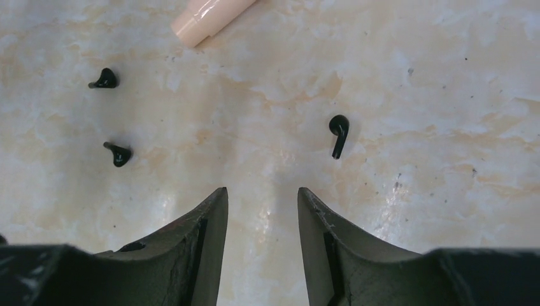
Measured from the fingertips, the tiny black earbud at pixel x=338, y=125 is 3.6 inches away.
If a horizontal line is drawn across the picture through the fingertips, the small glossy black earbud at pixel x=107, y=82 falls above it.
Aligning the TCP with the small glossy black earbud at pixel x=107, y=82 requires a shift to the left.
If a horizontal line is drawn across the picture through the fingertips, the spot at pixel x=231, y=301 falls below it.
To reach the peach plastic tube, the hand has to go left.
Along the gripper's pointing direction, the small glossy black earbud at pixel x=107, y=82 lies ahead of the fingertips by 4.9 inches.
